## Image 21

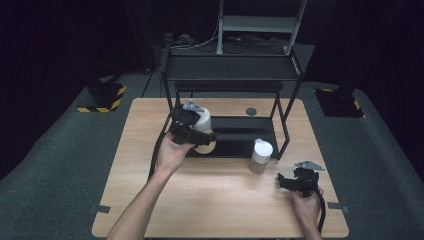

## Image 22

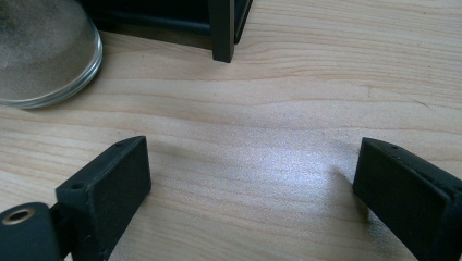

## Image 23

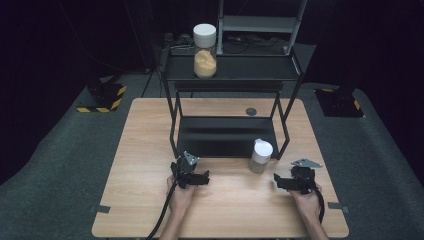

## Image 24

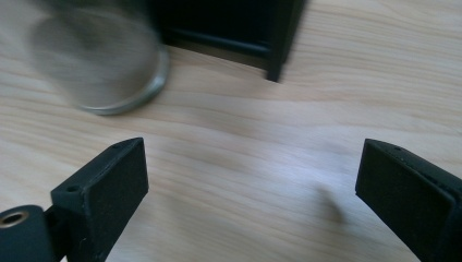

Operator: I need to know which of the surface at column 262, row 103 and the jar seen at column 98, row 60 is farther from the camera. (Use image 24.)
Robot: the surface at column 262, row 103
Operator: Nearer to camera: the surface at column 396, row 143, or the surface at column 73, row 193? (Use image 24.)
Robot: the surface at column 73, row 193
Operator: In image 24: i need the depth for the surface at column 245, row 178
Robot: around 6.2 inches
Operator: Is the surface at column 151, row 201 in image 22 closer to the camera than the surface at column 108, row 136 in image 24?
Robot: yes
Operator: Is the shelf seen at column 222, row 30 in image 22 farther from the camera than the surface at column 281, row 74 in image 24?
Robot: no
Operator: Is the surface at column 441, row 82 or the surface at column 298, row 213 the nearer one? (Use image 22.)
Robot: the surface at column 298, row 213
